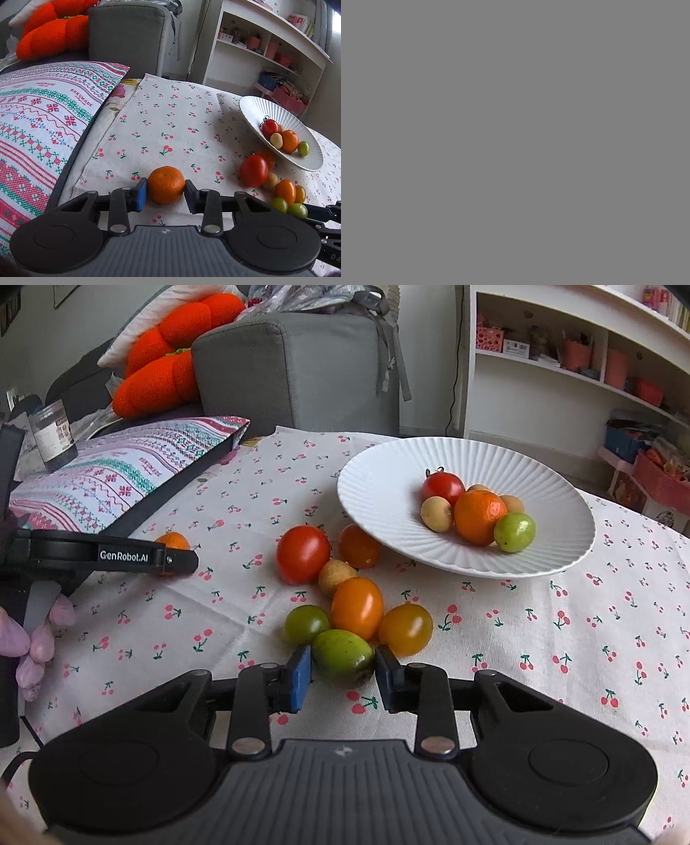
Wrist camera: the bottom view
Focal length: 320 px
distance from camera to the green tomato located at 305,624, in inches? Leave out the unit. 7.0
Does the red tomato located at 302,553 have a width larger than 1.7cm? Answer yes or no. Yes
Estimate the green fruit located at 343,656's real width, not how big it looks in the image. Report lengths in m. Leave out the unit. 0.030
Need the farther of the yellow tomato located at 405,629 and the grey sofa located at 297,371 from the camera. grey sofa
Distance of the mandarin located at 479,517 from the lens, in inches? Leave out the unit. 8.4
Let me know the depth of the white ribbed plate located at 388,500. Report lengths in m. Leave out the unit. 0.255
